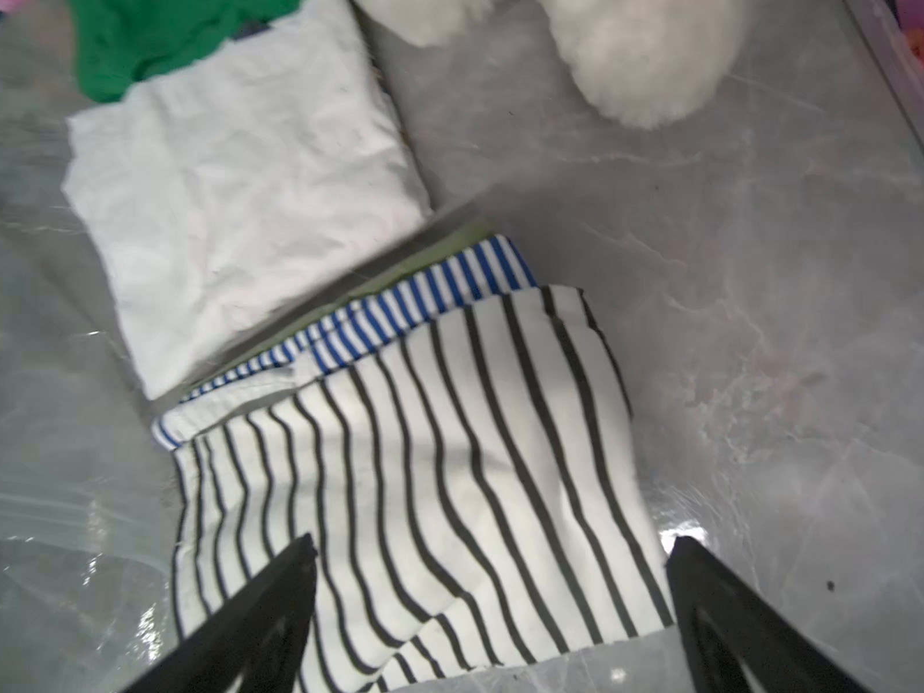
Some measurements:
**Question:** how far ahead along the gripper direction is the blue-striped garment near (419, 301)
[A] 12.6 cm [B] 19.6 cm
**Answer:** A

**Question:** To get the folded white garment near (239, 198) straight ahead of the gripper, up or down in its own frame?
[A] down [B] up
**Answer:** B

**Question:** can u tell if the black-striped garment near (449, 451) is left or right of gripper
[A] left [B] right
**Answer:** A

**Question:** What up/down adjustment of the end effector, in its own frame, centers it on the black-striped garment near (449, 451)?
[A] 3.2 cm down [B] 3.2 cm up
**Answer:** A

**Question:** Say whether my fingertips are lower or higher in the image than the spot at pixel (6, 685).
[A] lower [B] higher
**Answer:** B

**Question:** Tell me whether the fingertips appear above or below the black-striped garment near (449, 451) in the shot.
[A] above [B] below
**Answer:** B

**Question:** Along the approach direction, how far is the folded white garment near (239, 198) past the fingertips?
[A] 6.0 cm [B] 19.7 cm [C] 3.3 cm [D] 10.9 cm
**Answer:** B

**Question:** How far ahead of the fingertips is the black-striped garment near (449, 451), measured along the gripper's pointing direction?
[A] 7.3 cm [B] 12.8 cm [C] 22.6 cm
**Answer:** A

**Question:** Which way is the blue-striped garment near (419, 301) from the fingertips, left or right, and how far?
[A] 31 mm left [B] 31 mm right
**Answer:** A

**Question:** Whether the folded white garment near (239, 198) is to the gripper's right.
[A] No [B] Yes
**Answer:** A

